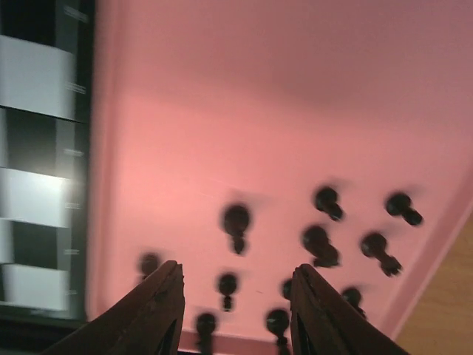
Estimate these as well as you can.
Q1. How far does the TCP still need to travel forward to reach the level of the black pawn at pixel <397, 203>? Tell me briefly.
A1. Around 8.5 cm forward.

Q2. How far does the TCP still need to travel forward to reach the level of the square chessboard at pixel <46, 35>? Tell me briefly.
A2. Around 7.2 cm forward.

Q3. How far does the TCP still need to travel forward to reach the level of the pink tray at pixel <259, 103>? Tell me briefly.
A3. Around 8.8 cm forward.

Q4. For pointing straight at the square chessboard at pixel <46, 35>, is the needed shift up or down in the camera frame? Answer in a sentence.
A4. The gripper should go up.

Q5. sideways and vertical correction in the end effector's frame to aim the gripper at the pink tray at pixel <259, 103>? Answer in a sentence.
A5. Go 0.9 cm right and 4.0 cm up.

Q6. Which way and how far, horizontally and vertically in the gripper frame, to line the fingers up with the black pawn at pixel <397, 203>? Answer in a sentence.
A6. You'd move 9.8 cm right and 2.1 cm down.

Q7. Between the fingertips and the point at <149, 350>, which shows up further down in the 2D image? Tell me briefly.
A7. In the 2D image, the point at <149, 350> appears further down.

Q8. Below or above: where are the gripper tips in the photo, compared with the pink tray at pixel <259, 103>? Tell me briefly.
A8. In the photo, the gripper tips are below the pink tray at pixel <259, 103>.

